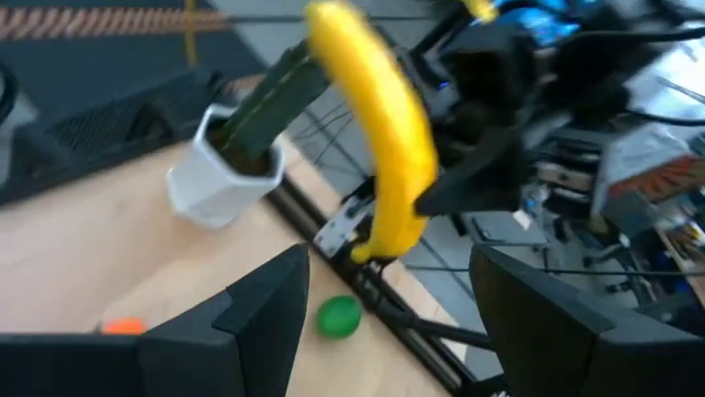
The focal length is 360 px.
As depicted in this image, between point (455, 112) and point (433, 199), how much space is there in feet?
0.314

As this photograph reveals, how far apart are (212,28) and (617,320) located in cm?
272.9

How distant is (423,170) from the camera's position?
221 millimetres

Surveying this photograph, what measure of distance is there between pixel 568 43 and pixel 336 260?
522 millimetres

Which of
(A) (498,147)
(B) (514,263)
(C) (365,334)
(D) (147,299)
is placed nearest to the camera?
(B) (514,263)

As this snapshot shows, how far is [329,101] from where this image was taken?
287.7cm

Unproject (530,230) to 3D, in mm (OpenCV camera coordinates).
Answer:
(677, 122, 1344)

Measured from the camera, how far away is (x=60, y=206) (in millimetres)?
444

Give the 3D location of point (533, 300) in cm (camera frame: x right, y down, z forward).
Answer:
(3.7, 2.1, 7.3)

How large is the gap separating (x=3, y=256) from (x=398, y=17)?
200.86 inches

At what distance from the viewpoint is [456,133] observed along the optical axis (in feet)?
0.908

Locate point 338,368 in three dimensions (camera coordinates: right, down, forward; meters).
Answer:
(-0.022, 0.275, 0.575)

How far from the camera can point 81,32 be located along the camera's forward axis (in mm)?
1630

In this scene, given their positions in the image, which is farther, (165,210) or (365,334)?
(365,334)

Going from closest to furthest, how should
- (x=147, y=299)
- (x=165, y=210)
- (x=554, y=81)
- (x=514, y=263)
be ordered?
1. (x=514, y=263)
2. (x=554, y=81)
3. (x=147, y=299)
4. (x=165, y=210)

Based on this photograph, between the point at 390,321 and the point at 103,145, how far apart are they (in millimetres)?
565

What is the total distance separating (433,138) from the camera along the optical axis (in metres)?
0.284

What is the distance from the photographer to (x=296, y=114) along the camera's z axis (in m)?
0.438

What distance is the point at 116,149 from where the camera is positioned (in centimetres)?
52.6

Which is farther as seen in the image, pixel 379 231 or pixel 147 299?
pixel 147 299

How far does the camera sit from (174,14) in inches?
85.07

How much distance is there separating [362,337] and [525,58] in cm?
54.1

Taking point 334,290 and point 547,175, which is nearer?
point 547,175
